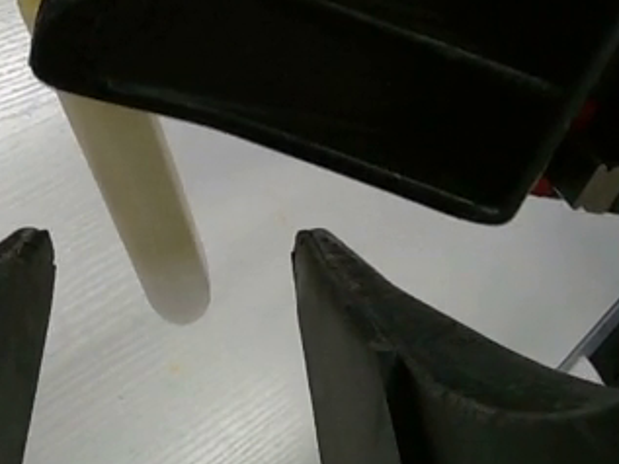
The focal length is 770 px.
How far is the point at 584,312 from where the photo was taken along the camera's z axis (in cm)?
54.7

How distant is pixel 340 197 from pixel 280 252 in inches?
2.18

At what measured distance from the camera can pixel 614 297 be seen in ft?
1.866

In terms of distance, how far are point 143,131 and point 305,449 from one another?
0.967 feet

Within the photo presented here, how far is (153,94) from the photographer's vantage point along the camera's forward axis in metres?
0.116

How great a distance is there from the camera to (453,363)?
0.085 m

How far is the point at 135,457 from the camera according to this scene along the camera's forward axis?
1.127 ft

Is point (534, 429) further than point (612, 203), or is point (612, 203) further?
point (612, 203)

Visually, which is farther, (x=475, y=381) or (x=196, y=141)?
(x=196, y=141)

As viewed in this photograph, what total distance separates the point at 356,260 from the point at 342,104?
0.99 inches

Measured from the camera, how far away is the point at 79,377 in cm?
33.5

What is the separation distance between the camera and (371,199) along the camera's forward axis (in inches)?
18.03

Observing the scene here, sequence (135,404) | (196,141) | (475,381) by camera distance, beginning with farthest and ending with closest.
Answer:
1. (196,141)
2. (135,404)
3. (475,381)

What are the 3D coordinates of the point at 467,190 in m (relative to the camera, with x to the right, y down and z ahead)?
(0.025, -0.007, 0.127)

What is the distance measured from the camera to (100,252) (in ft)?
1.156

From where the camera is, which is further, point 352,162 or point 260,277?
point 260,277

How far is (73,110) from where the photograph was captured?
0.415 ft

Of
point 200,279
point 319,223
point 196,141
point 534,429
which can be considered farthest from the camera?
point 319,223

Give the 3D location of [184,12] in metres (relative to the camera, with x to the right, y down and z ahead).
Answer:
(-0.018, -0.033, 0.110)

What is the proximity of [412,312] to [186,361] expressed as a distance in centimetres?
27.9

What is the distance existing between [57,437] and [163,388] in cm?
5.4

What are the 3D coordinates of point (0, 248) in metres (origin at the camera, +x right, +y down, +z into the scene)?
(-0.052, 0.003, 0.125)

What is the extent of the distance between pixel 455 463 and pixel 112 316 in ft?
1.008
